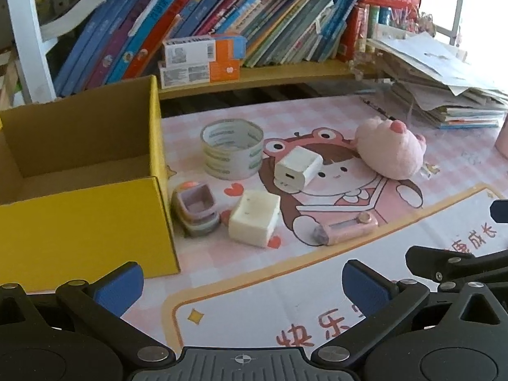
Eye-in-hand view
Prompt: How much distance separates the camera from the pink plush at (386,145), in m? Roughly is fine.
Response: 0.36

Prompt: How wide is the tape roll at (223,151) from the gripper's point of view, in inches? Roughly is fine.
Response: 3

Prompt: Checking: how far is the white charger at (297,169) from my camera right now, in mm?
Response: 363

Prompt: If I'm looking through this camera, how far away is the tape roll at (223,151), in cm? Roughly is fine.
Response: 36

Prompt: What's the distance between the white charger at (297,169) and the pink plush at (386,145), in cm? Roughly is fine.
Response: 12

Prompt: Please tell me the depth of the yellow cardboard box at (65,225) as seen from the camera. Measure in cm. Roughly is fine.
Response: 21

